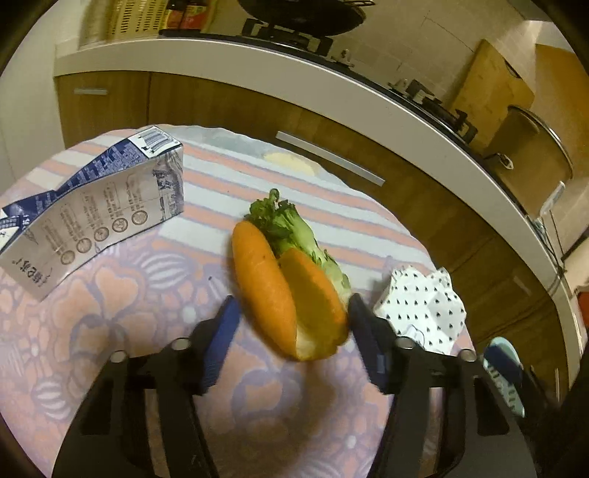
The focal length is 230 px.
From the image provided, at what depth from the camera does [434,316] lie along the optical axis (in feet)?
0.48

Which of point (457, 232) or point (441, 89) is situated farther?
point (441, 89)

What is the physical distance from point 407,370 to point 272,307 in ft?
0.23

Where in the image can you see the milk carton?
(92, 217)

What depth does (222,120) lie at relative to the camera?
25.4 cm

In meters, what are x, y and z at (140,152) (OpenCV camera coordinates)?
(-0.084, -0.050, 0.095)

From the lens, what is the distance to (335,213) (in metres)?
0.20

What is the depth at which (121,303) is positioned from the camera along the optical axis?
0.318ft

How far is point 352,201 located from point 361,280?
3.44 inches

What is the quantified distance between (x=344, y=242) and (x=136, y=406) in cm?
17.6

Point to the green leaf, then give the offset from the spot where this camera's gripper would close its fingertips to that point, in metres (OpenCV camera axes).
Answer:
(295, 232), offset (0.001, -0.042, 0.010)

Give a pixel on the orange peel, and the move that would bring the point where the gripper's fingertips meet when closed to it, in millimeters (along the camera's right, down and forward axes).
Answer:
(284, 294), offset (-5, -9, -19)

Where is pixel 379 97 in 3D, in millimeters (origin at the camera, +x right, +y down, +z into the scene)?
(88, -152, 186)

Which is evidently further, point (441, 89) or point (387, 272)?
point (441, 89)

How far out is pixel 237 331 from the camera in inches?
4.58

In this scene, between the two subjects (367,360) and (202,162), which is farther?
(202,162)

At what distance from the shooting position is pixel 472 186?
0.22 m

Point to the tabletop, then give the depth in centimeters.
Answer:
[122,305], 9.7 centimeters

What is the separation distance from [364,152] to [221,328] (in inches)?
9.55

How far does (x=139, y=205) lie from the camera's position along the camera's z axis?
0.11m

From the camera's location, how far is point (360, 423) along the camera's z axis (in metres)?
0.10
